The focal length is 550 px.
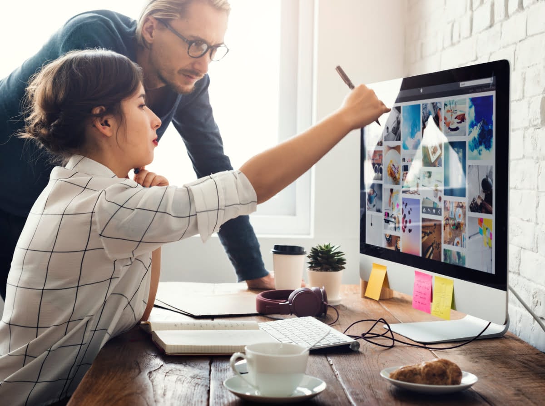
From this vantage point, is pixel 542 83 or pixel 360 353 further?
pixel 542 83

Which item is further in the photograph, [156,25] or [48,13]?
[48,13]

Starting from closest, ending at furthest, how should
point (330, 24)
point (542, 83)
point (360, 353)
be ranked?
point (360, 353) → point (542, 83) → point (330, 24)

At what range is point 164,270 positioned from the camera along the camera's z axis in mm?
2256

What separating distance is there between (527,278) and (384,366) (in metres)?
0.60

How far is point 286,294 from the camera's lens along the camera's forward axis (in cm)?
135

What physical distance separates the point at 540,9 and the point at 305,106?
4.02ft

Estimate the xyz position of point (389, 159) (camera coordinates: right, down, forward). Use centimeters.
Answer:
(28, -10, 130)

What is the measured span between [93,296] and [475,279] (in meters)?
0.72

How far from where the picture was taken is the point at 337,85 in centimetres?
226

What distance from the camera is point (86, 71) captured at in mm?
1075

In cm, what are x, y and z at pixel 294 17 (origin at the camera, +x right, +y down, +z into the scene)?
(10, -82, 243)

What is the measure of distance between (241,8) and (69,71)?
4.97ft

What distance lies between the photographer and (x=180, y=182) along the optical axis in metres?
2.51

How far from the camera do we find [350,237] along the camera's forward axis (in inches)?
89.0

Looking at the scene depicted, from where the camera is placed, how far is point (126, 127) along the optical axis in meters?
1.12

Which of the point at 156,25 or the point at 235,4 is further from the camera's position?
the point at 235,4

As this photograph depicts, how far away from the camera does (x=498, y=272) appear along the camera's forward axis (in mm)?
983

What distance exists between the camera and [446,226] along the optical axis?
1.11m

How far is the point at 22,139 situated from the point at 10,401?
2.51 feet

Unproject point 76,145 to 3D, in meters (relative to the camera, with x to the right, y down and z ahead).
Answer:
(-0.40, -0.12, 1.11)

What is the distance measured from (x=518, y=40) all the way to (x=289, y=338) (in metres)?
0.93

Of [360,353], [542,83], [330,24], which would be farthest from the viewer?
[330,24]
